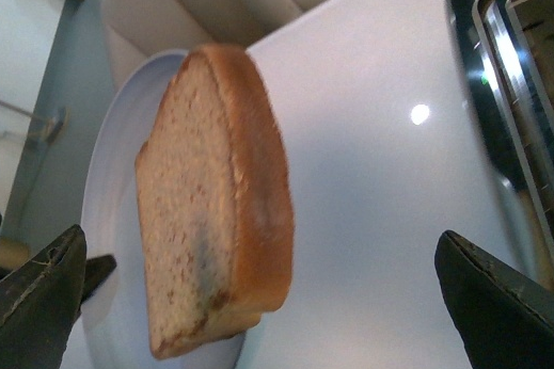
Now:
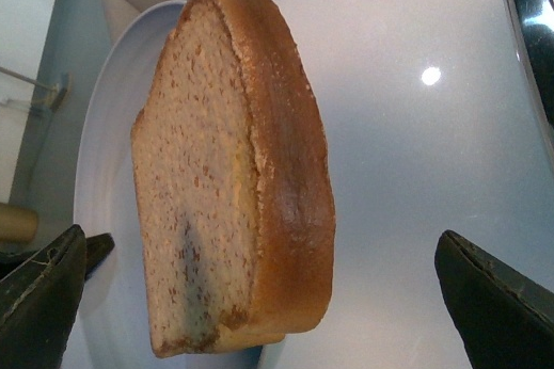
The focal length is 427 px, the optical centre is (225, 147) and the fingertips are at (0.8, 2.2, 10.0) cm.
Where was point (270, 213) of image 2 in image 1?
[244, 215]
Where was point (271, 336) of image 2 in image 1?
[249, 318]
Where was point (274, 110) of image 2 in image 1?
[249, 140]
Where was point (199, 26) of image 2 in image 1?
[195, 75]
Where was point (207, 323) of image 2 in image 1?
[199, 311]
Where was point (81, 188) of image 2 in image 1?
[87, 212]
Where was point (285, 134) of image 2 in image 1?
[257, 158]
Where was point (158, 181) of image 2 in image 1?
[159, 202]
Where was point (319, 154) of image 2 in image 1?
[282, 173]
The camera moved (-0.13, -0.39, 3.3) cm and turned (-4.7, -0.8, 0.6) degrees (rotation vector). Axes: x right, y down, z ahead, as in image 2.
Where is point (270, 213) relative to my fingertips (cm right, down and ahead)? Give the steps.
In image 1: (244, 215)
Lens distortion: small
Corrected for the turn = (244, 215) rotated by (4.7, 0.8, -0.6) degrees = (250, 179)
Disparity in y = 179 - 213 = -34 px
Pixels from centre = 179 - 147 = 32 px
Depth = (focal length * move down - pixels from centre * move ahead) / disparity = (427 * (-0.39) - 32 * 3.3) / (-34) = (-166.53 - 105.6) / (-34) = -272.13 / (-34) = 8.0 cm
Right of the camera = (x - centre x) * depth / focal length = (270 - 225) * 8.0 / 427 = 0.8 cm
Down from the camera = (y - centre y) * depth / focal length = (213 - 147) * 8.0 / 427 = 1.2 cm
Offset = (right, down, depth) - fingertips = (0.8, 1.2, 8.0) - (0.8, 2.2, 10.0) = (0.0, -1.0, -2.0) cm
Is that point where the fingertips would close? no
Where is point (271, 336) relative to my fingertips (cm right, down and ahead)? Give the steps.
In image 1: (249, 318)
Lens distortion: small
Corrected for the turn = (249, 318) rotated by (4.7, 0.8, -0.6) degrees = (256, 278)
Disparity in y = 278 - 336 = -58 px
Pixels from centre = 278 - 147 = 131 px
Depth = (focal length * move down - pixels from centre * move ahead) / disparity = (427 * (-0.39) - 131 * 3.3) / (-58) = (-166.53 - 432.3) / (-58) = -598.83 / (-58) = 10.3 cm
Right of the camera = (x - centre x) * depth / focal length = (271 - 225) * 10.3 / 427 = 1.1 cm
Down from the camera = (y - centre y) * depth / focal length = (336 - 147) * 10.3 / 427 = 4.6 cm
Offset = (right, down, depth) - fingertips = (1.1, 4.6, 10.3) - (0.8, 2.2, 10.0) = (0.3, 2.4, 0.3) cm
Is that point where the fingertips would close? no
